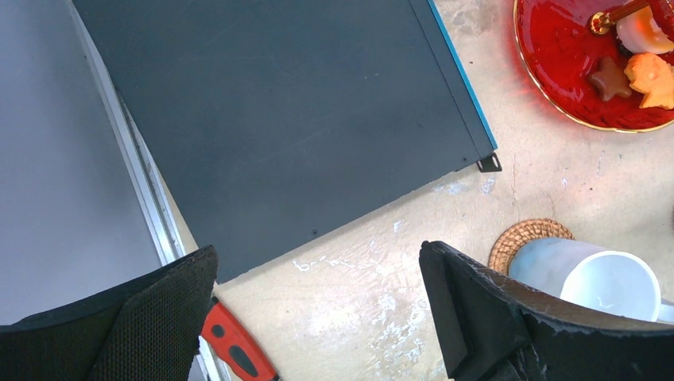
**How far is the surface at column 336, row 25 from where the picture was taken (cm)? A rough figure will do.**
I'd estimate 30 cm.

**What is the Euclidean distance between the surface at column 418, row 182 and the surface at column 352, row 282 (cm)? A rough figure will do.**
Just about 13 cm.

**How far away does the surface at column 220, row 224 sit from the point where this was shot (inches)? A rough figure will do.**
The surface at column 220, row 224 sits about 12 in away.

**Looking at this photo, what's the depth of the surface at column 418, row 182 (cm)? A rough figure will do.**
I'd estimate 31 cm.

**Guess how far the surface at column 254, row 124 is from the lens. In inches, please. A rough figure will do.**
12 in or so.

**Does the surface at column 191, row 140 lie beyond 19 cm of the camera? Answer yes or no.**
Yes

